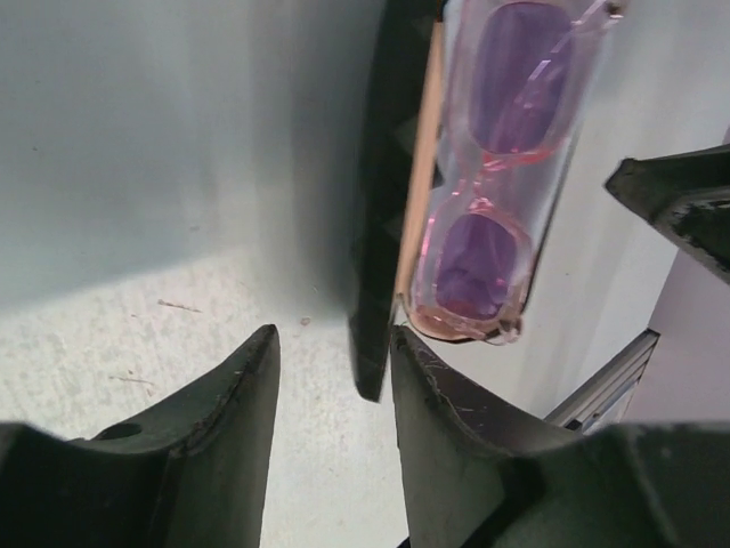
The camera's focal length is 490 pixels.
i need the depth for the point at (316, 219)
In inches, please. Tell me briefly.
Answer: The depth of the point at (316, 219) is 7.2 inches.
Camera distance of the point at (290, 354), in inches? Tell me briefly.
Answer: Seen from the camera, the point at (290, 354) lies at a depth of 8.0 inches.
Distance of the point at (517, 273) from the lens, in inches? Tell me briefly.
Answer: The camera sees the point at (517, 273) at a depth of 8.0 inches.
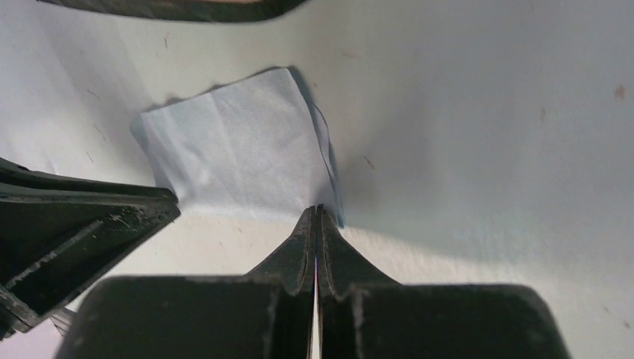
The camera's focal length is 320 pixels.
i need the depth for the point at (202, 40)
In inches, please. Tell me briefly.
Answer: The depth of the point at (202, 40) is 5.9 inches.
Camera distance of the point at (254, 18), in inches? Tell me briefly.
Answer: Seen from the camera, the point at (254, 18) lies at a depth of 3.2 inches.
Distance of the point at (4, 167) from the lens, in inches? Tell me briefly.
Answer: The camera sees the point at (4, 167) at a depth of 6.7 inches.
